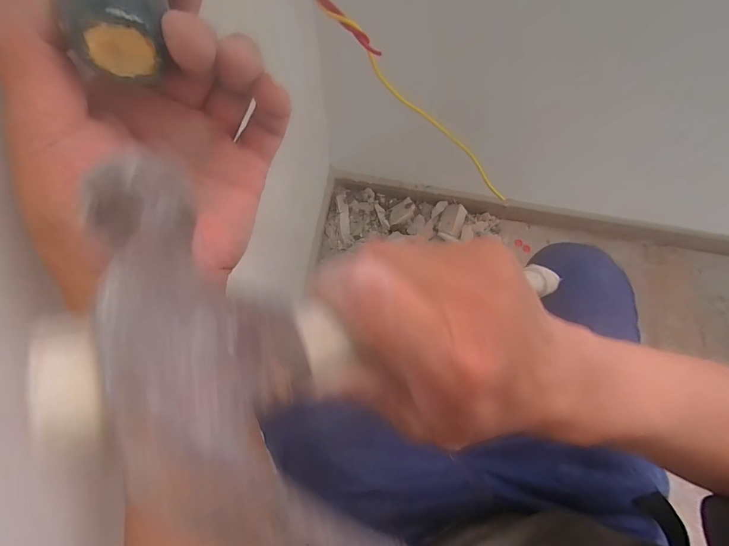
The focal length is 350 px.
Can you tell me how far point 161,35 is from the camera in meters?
0.117

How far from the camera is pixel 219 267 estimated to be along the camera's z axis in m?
0.156

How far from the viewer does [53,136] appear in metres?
0.116

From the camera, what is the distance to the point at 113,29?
0.364ft

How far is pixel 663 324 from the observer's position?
0.785 meters

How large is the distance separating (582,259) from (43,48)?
48.5cm

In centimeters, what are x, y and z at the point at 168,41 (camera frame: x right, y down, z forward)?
(-6.7, -8.0, 11.9)

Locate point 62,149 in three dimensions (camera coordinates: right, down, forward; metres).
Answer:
(-0.101, -0.041, 0.116)

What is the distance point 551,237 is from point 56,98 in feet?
3.169

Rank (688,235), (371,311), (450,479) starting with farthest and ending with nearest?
(688,235) → (450,479) → (371,311)

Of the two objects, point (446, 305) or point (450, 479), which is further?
point (450, 479)

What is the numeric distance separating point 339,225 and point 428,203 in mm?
240

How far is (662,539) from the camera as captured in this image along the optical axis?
0.354 m

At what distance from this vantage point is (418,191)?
85.4cm

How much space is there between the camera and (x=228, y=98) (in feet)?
0.550

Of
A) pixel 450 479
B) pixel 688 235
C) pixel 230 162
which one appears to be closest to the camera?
pixel 230 162

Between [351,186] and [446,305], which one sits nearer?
[446,305]

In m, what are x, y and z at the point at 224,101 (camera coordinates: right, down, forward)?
(-0.067, -0.082, 0.167)

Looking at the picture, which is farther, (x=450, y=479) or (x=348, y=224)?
(x=348, y=224)

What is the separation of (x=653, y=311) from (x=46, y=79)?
104.8cm

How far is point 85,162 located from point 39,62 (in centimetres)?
3.2

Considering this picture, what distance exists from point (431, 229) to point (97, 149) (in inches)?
31.02

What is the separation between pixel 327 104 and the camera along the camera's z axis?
32.38 inches
